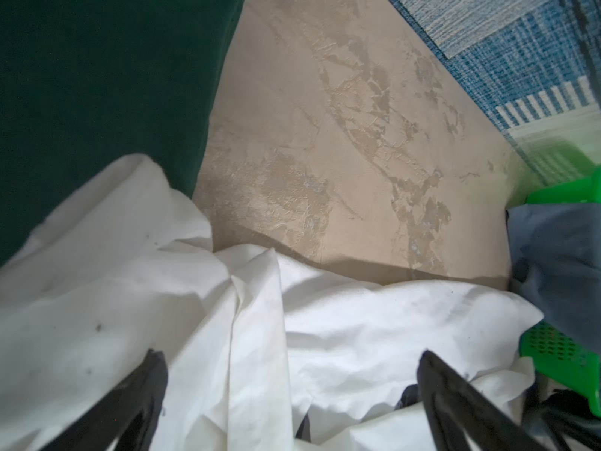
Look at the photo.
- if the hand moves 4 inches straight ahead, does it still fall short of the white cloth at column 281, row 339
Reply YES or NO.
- NO
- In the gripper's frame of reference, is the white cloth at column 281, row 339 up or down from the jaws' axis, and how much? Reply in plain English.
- The gripper should go 2.0 inches down.
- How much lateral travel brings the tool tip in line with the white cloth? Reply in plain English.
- Close to 0.2 inches to the left.
